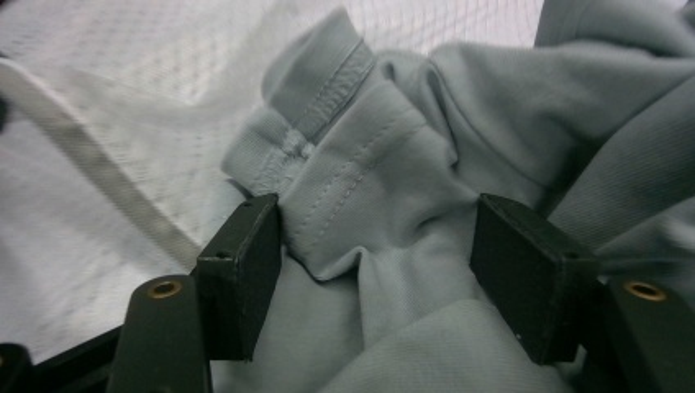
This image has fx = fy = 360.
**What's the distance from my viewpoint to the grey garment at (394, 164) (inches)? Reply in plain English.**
The grey garment at (394, 164) is at a depth of 3.6 inches.

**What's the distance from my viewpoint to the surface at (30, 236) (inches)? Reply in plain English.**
The surface at (30, 236) is at a depth of 5.1 inches.

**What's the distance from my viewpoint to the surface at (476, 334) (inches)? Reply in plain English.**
The surface at (476, 334) is at a depth of 2.8 inches.

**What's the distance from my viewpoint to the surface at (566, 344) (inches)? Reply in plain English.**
The surface at (566, 344) is at a depth of 2.6 inches.

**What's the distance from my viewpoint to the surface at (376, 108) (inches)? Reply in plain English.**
The surface at (376, 108) is at a depth of 3.4 inches.

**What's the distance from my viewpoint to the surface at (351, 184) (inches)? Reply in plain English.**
The surface at (351, 184) is at a depth of 3.6 inches.

